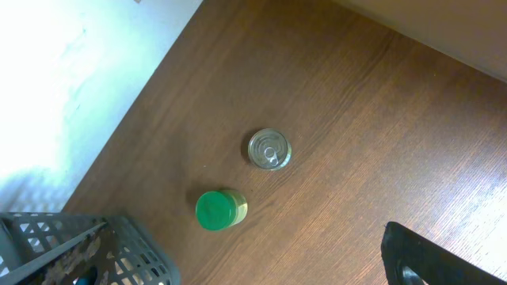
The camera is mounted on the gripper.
Q1. Measure the green-lidded jar seen at 223,206 for me, longest side. Give it in inches.
A1. 3.7

Q2. width of the green-lidded jar seen at 223,206 (inches)?
A2. 2.4

